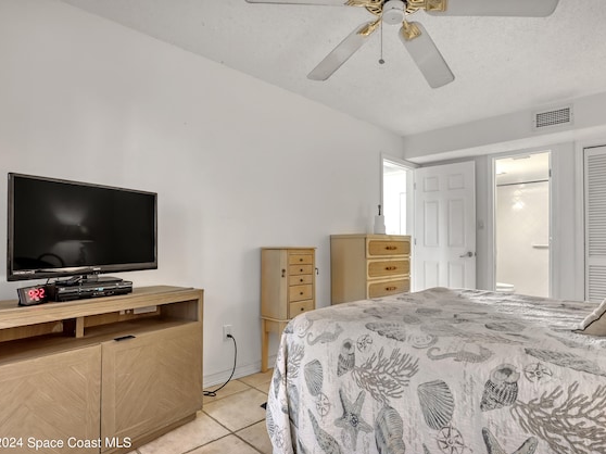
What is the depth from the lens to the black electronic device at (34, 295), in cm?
159.9
